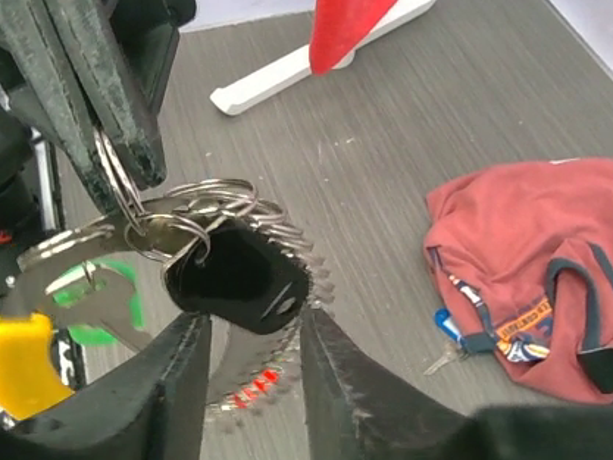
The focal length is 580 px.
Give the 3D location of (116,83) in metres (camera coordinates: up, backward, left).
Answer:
(0.027, -0.105, 0.035)

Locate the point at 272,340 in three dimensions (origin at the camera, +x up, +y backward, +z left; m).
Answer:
(-0.030, -0.157, 0.009)

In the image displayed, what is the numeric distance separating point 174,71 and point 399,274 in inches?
15.23

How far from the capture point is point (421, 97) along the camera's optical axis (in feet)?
2.405

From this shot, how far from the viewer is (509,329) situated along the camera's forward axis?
1.745 feet

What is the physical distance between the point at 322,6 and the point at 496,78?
1.151ft

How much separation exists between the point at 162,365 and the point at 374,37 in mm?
751

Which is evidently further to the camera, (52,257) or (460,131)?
(460,131)

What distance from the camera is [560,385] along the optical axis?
0.511 meters

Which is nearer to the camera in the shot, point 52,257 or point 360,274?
point 52,257

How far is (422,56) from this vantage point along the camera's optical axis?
77.7 centimetres

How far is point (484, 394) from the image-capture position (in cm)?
52.5

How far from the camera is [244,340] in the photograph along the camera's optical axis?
0.155 m

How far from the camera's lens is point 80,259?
0.120 meters

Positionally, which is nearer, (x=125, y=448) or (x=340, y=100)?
(x=125, y=448)

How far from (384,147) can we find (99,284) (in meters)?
0.583

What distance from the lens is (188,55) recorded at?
75.1 cm

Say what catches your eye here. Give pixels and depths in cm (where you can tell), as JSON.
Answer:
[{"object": "yellow-headed key", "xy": [18, 362], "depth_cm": 13.2}, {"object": "green-headed key", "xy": [125, 285], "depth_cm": 12.7}, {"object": "blue-headed key", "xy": [447, 324], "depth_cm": 55.3}, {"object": "keyring", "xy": [293, 277]}]
